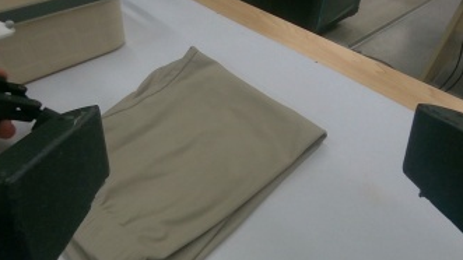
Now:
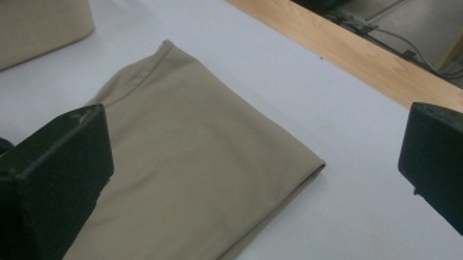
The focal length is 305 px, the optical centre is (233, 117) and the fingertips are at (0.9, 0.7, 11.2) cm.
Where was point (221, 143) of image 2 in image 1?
[243, 121]
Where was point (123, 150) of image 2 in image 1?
[164, 128]
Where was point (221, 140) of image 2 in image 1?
[242, 119]
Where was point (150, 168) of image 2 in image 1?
[186, 141]
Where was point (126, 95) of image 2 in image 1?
[162, 89]
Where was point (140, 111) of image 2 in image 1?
[175, 99]
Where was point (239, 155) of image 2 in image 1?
[258, 129]
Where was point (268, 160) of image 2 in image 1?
[281, 131]
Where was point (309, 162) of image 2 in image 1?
[314, 131]
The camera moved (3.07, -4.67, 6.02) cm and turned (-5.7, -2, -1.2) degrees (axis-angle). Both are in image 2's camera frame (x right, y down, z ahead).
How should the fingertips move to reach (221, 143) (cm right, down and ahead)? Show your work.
Same point in image 1: (243, 121)
Lens distortion: small
Corrected for the turn = (243, 121) rotated by (5.7, 2, 1.2) degrees = (254, 91)
Parallax in y = 91 − 143 = -52 px
Pixels from centre = 91 − 117 = -26 px
Depth = (focal length × move down − pixels from centre × move ahead) / parallax = (305 × (-4.67) − (-26) × 6.02) / (-52) = (-1424.35 − (-156.52)) / (-52) = -1267.83 / (-52) = 24.4 cm
Right of the camera = (x − centre x) × depth / focal length = (221 − 233) × 24.4 / 305 = -1.0 cm
Down from the camera = (y − centre y) × depth / focal length = (143 − 117) × 24.4 / 305 = 2.1 cm
From the fingertips = (right, down, depth) − fingertips = (-1.0, 2.1, 24.4) − (0.9, 0.7, 11.2) = (-1.9, 1.4, 13.2) cm
Would closing now pinch that exact spot? no
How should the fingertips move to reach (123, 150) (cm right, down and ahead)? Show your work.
Same point in image 1: (164, 128)
Lens distortion: small
Corrected for the turn = (164, 128) rotated by (5.7, 2, 1.2) degrees = (175, 96)
Parallax in y = 96 − 150 = -54 px
Pixels from centre = 96 − 117 = -21 px
Depth = (focal length × move down − pixels from centre × move ahead) / parallax = (305 × (-4.67) − (-21) × 6.02) / (-54) = (-1424.35 − (-126.42)) / (-54) = -1297.93 / (-54) = 24.0 cm
Right of the camera = (x − centre x) × depth / focal length = (123 − 233) × 24.0 / 305 = -8.7 cm
Down from the camera = (y − centre y) × depth / focal length = (150 − 117) × 24.0 / 305 = 2.6 cm
From the fingertips = (right, down, depth) − fingertips = (-8.7, 2.6, 24.0) − (0.9, 0.7, 11.2) = (-9.6, 1.9, 12.8) cm
Would closing now pinch that exact spot? no
